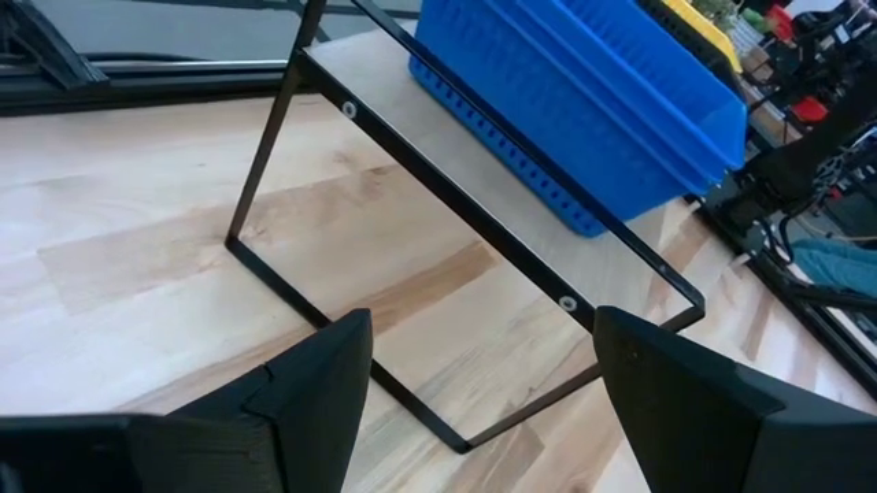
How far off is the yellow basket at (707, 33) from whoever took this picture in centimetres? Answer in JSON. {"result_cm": 36.4}
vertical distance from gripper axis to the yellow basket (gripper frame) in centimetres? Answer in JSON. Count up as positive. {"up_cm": 10.1}
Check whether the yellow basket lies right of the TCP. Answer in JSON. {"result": true}
